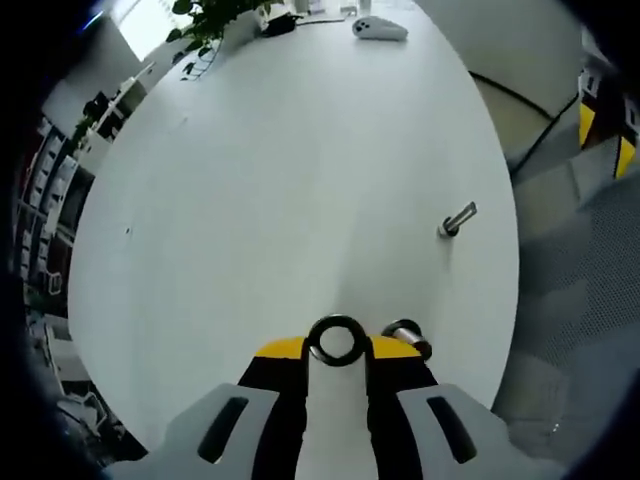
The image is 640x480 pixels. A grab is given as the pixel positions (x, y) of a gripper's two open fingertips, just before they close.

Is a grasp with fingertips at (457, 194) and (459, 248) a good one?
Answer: Yes

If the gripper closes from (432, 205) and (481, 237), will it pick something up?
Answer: Yes

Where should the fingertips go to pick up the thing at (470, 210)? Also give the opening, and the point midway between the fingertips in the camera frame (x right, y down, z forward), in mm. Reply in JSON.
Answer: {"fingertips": [[432, 208], [481, 231]], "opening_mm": 53, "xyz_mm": [112, -21, 164]}

